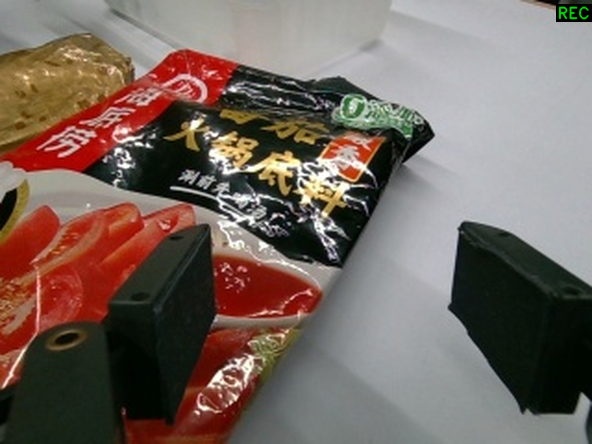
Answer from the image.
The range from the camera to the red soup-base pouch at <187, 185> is 14.3 cm.
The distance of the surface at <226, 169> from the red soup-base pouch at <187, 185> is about 1.5 cm.
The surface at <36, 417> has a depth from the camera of 4.8 cm.
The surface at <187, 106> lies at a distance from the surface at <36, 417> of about 14.4 cm.
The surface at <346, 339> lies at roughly 14.1 cm from the camera.
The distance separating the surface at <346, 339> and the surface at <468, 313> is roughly 5.7 cm.
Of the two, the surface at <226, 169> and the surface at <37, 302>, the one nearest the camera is the surface at <37, 302>.
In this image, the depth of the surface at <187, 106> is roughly 17.1 cm.
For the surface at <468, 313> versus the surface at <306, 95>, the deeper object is the surface at <306, 95>.
